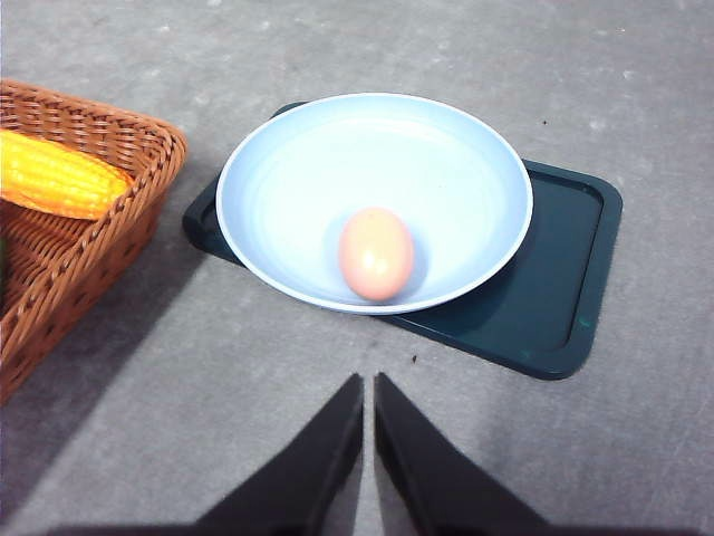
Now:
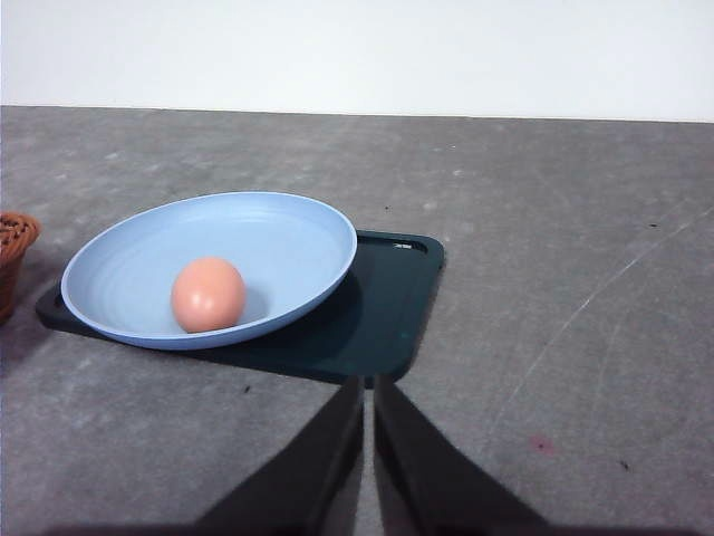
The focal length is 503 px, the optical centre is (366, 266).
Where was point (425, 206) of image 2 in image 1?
[592, 124]
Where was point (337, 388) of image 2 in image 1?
[508, 372]
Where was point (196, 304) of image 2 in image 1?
[368, 268]
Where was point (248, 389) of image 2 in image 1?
[415, 358]
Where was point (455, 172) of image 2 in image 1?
[626, 74]
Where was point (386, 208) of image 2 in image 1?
[544, 122]
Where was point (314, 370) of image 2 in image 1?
[486, 350]
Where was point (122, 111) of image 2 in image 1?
out of view
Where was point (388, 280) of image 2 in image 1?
[556, 236]
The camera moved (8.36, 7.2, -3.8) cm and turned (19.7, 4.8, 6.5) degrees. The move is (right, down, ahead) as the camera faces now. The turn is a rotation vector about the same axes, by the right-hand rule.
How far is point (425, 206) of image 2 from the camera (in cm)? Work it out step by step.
Same point in image 1: (592, 124)
Lens distortion: small
With the camera's turn undone = (592, 124) rotated by (-19.7, -4.8, -6.5) degrees = (528, 282)
Shift in x = 528 - 425 = 103 px
Pixels from centre = 528 - 366 = 162 px
Depth = (focal length · move right - pixels from centre · move ahead) / shift = (503 · 8.36 - 162 · (-3.8)) / 103 = (4205.08 - (-615.6)) / 103 = 4820.68 / 103 = 46.8 cm
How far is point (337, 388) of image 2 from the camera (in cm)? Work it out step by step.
Same point in image 1: (508, 372)
Lens distortion: small
With the camera's turn undone = (508, 372) rotated by (-19.7, -4.8, -6.5) degrees = (502, 552)
Shift in x = 502 - 337 = 165 px
Pixels from centre = 502 - 366 = 136 px
Depth = (focal length · move right - pixels from centre · move ahead) / shift = (503 · 8.36 - 136 · (-3.8)) / 165 = (4205.08 - (-516.8)) / 165 = 4721.88 / 165 = 28.6 cm
